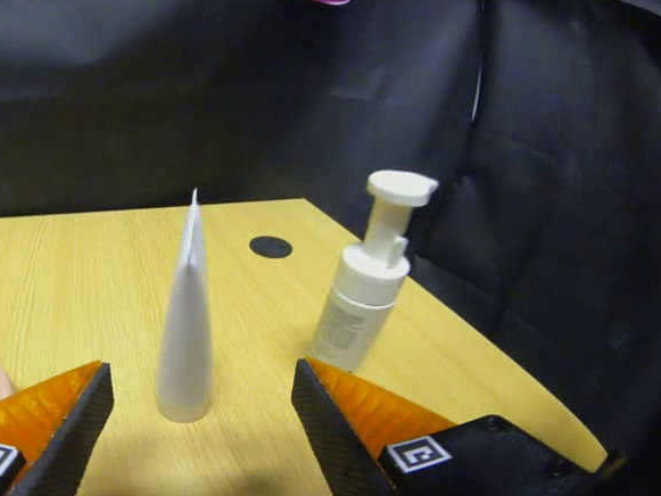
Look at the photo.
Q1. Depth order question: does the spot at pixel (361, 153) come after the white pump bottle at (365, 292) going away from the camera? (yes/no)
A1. yes

